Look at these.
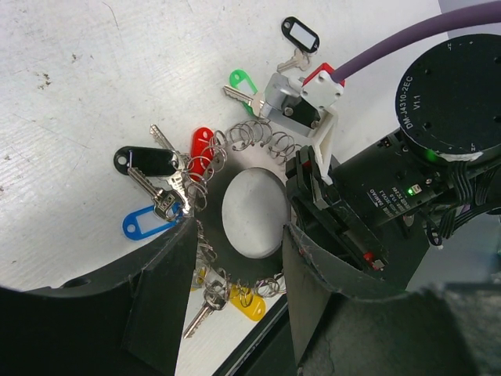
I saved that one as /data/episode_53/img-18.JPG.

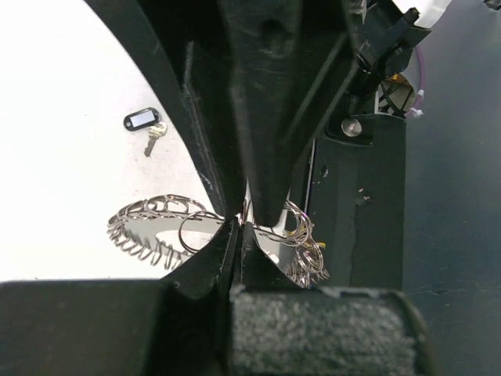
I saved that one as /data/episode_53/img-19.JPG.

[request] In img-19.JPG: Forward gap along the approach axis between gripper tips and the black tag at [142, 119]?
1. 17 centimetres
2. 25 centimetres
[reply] 2. 25 centimetres
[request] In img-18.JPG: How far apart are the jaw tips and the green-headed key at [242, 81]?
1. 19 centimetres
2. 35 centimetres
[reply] 1. 19 centimetres
